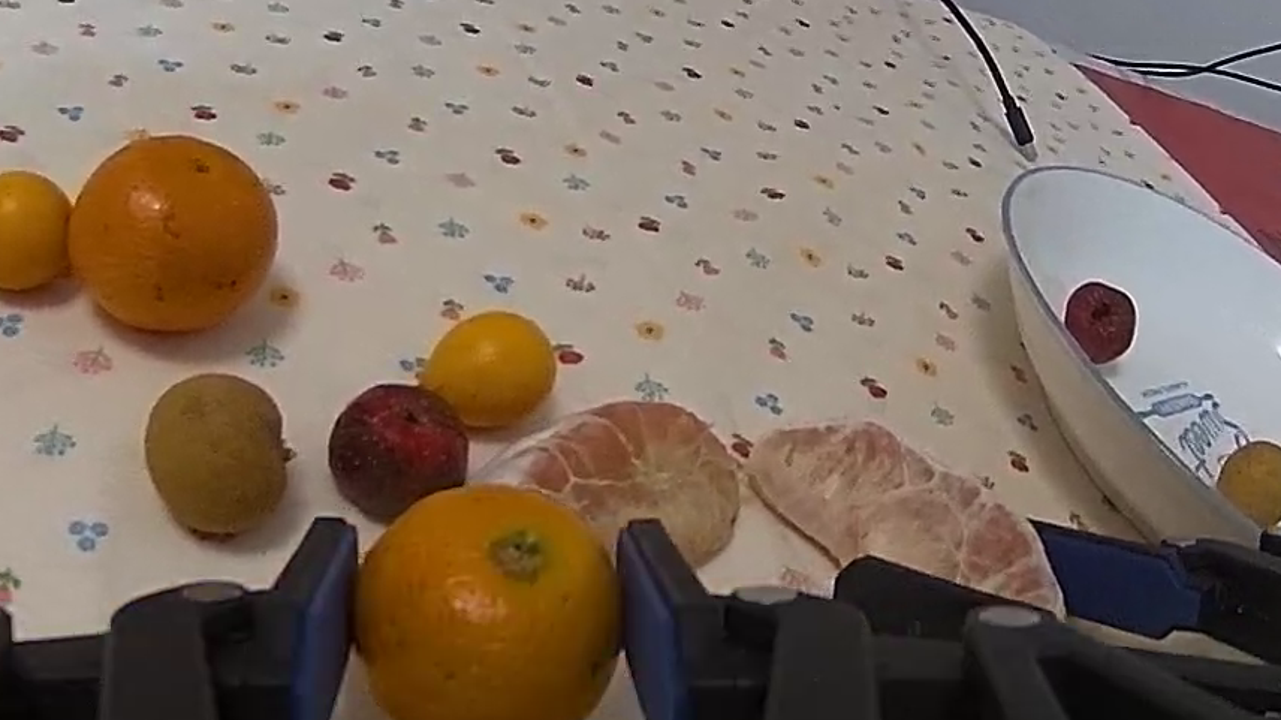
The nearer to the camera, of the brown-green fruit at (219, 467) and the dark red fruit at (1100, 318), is the brown-green fruit.
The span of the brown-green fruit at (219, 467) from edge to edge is 24 millimetres.
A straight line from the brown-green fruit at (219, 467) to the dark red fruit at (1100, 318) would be 268 millimetres long.
